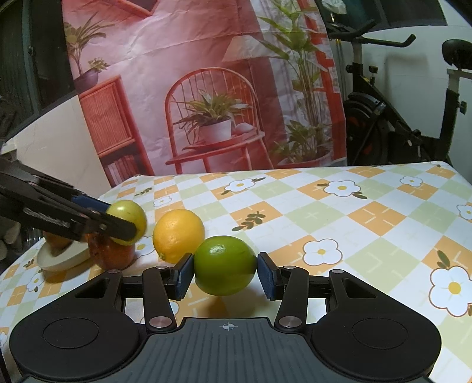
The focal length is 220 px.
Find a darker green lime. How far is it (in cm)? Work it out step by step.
Position in the image: (224, 265)
Opposite edges: (225, 235), (225, 296)
Span in the image = 296 − 235 = 61 px
Actual span ≈ 3.8 cm
Depth = focal length × actual span / span in the image = 220 × 3.8 / 61 = 13.7 cm
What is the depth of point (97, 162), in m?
1.110
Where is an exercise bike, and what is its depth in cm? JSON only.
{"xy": [398, 117], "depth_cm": 76.9}
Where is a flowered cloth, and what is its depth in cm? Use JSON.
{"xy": [368, 221], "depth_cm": 21.4}
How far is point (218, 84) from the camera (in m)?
0.850
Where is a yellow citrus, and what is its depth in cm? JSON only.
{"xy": [178, 231], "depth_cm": 21.6}
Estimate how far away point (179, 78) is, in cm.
79.8
